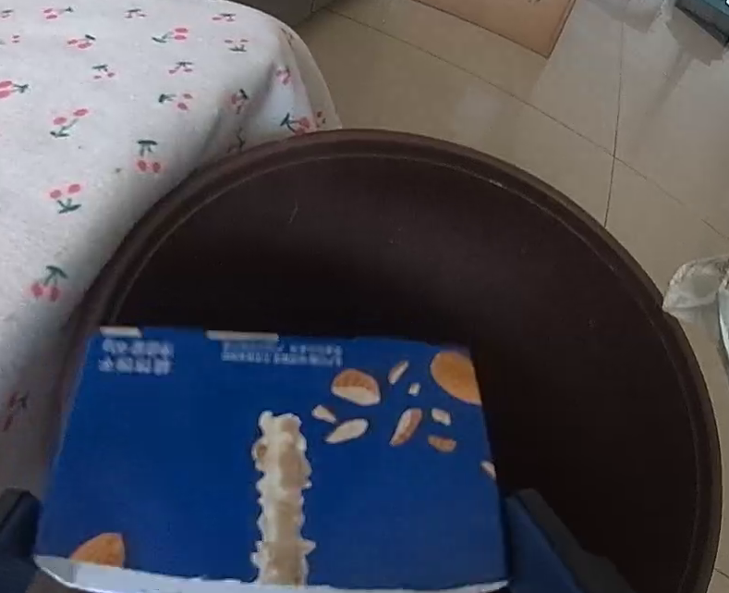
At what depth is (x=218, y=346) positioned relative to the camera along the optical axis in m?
0.12

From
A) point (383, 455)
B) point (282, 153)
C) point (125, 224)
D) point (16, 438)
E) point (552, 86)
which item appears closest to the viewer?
point (383, 455)

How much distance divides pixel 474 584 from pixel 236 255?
0.586ft

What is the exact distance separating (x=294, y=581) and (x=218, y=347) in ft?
0.17

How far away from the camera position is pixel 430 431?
0.11 m

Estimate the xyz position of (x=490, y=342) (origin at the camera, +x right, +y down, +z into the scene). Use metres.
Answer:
(0.072, 0.025, 0.319)

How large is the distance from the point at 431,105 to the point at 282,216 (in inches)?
23.94

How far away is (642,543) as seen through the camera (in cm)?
21.5

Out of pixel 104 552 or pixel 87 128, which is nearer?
pixel 104 552

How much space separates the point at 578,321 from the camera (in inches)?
10.84

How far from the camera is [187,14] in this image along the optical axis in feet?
0.79

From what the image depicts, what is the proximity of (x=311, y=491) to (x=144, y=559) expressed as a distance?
0.108 feet

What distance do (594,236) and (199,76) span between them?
0.19 m

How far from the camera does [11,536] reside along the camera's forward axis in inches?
3.14

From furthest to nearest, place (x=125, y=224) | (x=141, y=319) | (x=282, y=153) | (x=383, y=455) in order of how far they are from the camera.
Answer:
1. (x=282, y=153)
2. (x=141, y=319)
3. (x=125, y=224)
4. (x=383, y=455)

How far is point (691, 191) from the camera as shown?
905mm

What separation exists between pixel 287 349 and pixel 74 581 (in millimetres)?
65

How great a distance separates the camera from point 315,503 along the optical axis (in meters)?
0.10

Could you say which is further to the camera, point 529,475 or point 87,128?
point 529,475

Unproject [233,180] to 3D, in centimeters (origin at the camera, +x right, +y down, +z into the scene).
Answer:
(-5.1, -4.6, 21.8)

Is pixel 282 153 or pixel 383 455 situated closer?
pixel 383 455

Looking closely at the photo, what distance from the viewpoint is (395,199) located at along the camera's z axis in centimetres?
27.0

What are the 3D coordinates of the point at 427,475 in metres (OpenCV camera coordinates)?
(0.013, 0.034, 0.106)
